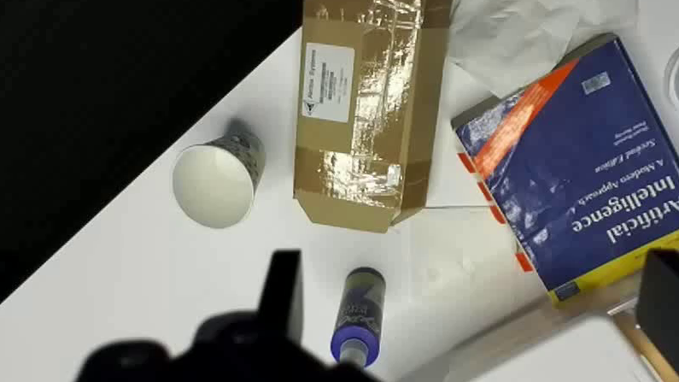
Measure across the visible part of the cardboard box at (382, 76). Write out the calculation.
Real span ≈ 14.7 cm
Endpoints: (299, 67), (441, 84)
Span in the image = √((441 − 299)² + (84 − 67)²) = 143 px
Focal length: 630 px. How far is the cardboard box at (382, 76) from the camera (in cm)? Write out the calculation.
Depth = focal length × real span ÷ span in the image = 630 × 14.7 ÷ 143 = 64.8 cm
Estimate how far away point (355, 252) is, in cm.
76.8
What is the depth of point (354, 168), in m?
0.671
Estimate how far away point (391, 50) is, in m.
0.616
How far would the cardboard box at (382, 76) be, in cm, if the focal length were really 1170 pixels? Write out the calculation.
Depth = focal length × real span ÷ span in the image = 1170 × 14.7 ÷ 143 = 120.3 cm
